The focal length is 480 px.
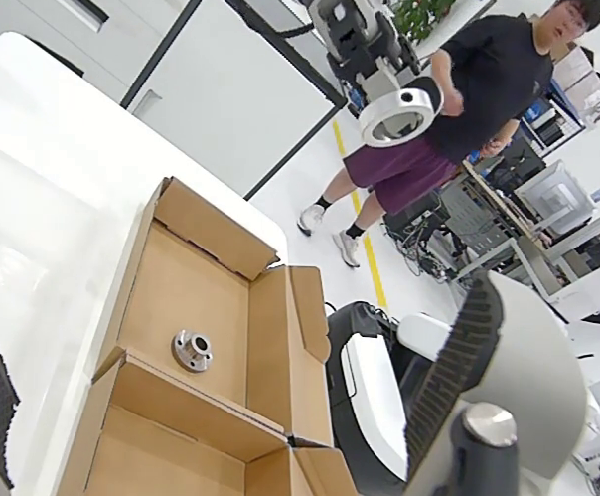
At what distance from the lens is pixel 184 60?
103.6 cm

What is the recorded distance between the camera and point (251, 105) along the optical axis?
3.620 feet

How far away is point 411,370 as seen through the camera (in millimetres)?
1846

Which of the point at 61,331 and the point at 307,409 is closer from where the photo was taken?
the point at 61,331

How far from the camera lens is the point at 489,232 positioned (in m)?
4.63

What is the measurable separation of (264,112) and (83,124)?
0.48 metres

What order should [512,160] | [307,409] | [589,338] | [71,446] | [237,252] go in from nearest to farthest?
[71,446] < [307,409] < [237,252] < [589,338] < [512,160]

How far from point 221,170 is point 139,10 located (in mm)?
381

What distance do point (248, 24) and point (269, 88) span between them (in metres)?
0.14

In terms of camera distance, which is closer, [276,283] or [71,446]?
[71,446]

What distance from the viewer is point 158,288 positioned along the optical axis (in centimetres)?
60.3

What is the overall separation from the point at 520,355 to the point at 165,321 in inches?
21.10

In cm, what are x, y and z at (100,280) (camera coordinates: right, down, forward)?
(-23.7, 3.7, 53.8)

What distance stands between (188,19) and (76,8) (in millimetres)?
226

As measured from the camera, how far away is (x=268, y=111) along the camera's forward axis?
1.11m

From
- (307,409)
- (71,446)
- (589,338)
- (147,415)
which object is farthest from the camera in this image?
(589,338)

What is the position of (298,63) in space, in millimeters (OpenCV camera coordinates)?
(-13, -394, 1062)

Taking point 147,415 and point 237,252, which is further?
point 237,252

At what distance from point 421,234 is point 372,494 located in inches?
111.79

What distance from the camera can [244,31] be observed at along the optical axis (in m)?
1.01

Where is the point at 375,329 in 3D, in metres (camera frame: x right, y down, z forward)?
(0.283, 0.324, 1.931)

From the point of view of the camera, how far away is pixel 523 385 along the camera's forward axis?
0.286 feet

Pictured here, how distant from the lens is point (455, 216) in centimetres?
454.8
